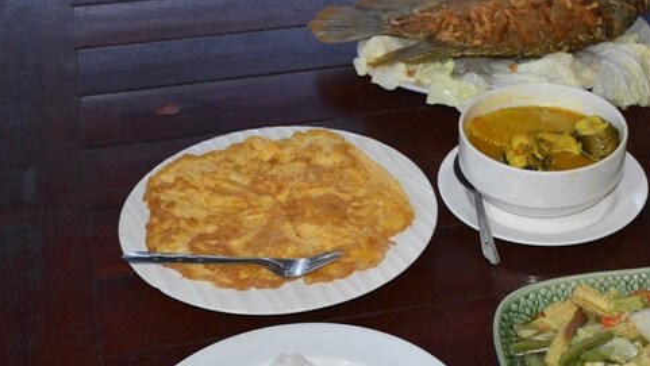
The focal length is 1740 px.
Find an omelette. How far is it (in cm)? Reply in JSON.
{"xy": [275, 208], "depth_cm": 141.4}
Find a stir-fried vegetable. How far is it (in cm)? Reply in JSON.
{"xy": [642, 347], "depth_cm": 126.0}
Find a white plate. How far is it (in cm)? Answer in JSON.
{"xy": [234, 365], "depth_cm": 124.9}
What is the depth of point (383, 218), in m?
1.401
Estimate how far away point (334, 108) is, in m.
1.600
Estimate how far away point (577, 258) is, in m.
1.402
